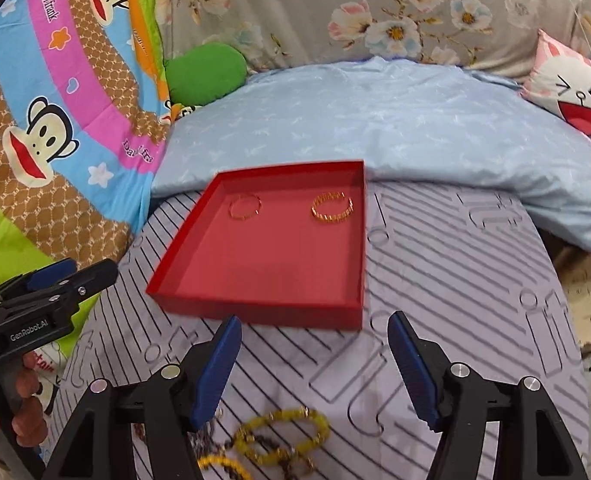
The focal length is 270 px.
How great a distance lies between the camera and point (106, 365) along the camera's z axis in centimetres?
26.2

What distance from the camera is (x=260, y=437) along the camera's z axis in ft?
0.614

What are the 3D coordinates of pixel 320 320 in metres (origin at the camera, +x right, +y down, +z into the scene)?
(0.023, 0.073, 0.237)

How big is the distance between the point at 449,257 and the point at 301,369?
207 millimetres

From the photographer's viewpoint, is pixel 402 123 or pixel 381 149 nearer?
pixel 381 149

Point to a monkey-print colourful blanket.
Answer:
(54,104)

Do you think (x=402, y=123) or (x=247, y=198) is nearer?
(x=247, y=198)

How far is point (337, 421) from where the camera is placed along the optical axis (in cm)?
18.7

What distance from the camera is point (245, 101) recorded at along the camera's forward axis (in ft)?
2.528

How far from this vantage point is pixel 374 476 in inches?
5.67

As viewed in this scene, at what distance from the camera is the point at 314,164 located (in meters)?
0.389

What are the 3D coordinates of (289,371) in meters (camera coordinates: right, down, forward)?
(-0.008, 0.123, 0.229)

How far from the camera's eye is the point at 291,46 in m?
0.884

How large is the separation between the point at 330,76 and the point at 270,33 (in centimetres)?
34.8

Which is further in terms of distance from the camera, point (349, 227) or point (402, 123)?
point (402, 123)

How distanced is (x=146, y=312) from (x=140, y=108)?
627 mm

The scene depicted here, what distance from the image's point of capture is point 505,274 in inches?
9.34

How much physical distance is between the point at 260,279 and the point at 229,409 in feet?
0.507
